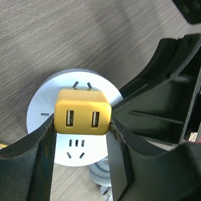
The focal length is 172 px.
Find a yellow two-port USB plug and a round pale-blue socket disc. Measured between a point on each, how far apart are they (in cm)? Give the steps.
Yellow two-port USB plug: at (82, 118), depth ≈ 12.4 cm
Round pale-blue socket disc: at (38, 108), depth ≈ 16.3 cm
Offset in the image plane ≈ 4.4 cm
Depth offset = 16.3 - 12.4 = 3.9 cm
Straight-line distance = sqrt(offset in the image plane^2 + depth offset^2) = sqrt(4.4^2 + 3.9^2) = 5.9 cm
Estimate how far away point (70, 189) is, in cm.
22.3
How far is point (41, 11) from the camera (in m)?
0.188
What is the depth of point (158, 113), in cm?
15.7
